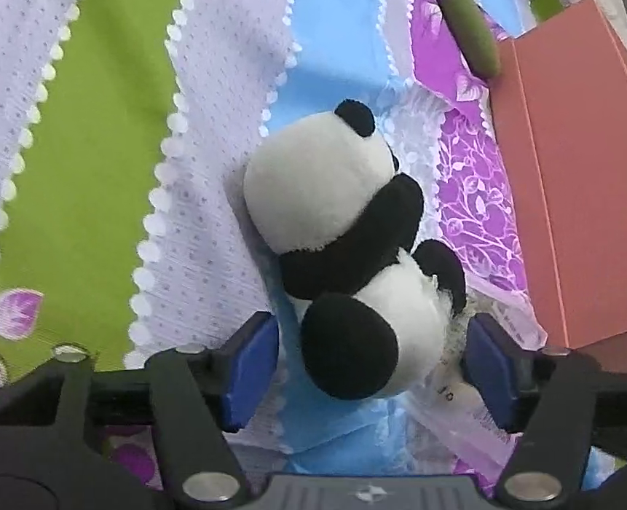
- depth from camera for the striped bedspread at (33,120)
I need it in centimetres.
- 14.9 cm from the camera.
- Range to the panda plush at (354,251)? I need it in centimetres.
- Estimated at 15.8 cm.
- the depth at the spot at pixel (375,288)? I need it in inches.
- Close to 6.1 in.
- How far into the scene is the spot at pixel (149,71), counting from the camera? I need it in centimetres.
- Around 18.5 cm.
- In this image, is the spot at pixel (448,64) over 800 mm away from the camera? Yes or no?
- No
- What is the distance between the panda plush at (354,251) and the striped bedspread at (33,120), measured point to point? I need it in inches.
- I get 4.2 in.
